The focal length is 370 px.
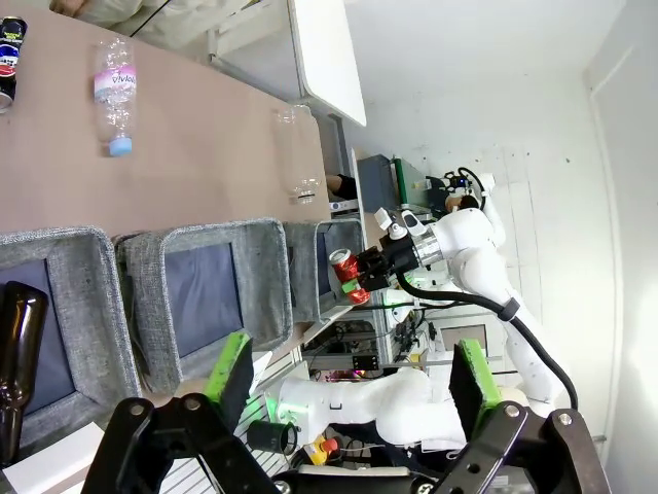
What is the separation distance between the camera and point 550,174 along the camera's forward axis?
2971 millimetres

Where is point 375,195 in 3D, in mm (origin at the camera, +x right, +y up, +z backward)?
(263, 321, -2057)

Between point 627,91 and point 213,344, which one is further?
point 627,91

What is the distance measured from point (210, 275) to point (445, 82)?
317.1 centimetres

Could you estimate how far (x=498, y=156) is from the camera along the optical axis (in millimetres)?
3152

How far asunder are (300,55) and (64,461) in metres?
1.157

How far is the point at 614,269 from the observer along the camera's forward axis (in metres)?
2.784

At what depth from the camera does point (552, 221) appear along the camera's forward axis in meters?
3.016

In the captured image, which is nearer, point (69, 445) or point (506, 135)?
point (69, 445)

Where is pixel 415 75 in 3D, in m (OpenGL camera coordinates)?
(0.764, 1.549, -2.962)

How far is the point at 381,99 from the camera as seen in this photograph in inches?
135.76

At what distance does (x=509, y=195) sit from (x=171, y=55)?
10.730ft

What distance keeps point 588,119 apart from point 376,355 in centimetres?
288.1

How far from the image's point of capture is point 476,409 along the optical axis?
0.103 metres

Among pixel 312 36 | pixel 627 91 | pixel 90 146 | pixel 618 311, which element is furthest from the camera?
pixel 618 311

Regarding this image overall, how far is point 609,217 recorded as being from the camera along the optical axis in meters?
2.761

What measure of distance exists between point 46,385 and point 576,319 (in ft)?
12.572

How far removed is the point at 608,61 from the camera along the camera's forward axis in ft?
7.063

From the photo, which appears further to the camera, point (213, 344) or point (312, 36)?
point (312, 36)

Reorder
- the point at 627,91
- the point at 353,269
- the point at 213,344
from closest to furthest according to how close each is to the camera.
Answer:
the point at 213,344 < the point at 353,269 < the point at 627,91

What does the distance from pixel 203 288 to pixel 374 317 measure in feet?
5.205

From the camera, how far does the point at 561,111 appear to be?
9.241 ft

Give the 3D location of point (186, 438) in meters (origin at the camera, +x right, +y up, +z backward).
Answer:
(-0.042, -0.055, -0.095)
